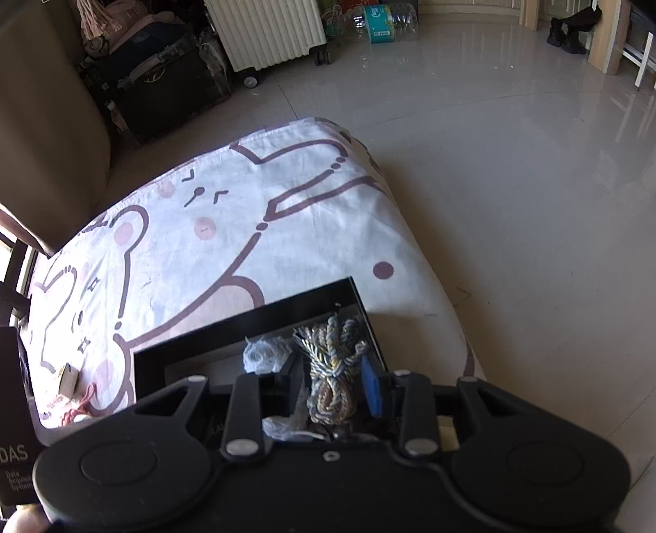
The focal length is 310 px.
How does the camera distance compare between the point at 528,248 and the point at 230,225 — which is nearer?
the point at 230,225

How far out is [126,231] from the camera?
39.9cm

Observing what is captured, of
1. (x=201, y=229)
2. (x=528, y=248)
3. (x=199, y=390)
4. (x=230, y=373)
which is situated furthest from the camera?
(x=528, y=248)

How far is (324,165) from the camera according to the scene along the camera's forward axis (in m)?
0.369

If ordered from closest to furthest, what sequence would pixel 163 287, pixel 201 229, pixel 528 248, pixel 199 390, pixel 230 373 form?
pixel 199 390 → pixel 230 373 → pixel 163 287 → pixel 201 229 → pixel 528 248

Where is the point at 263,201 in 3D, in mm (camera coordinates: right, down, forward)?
(-86, -102, 358)

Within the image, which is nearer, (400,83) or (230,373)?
(230,373)

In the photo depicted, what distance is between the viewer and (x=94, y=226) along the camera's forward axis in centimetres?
42.7

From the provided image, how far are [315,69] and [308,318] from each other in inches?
39.61

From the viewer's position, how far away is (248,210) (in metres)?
0.359

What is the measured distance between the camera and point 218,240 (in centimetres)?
34.4

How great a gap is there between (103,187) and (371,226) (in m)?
1.031

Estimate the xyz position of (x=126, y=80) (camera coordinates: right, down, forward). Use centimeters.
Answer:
(-71.3, -70.2, 68.9)

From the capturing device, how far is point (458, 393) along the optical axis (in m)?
0.082

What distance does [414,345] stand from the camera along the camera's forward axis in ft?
0.839

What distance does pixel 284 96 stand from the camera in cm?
81.6

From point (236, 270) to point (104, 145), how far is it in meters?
1.022

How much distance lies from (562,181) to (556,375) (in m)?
0.420

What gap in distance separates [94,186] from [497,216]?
3.806ft

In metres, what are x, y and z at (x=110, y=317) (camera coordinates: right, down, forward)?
(-0.302, 0.044, 0.330)

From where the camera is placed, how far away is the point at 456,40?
89.5 centimetres

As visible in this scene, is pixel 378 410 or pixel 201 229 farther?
pixel 201 229

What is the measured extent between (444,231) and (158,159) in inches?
34.42
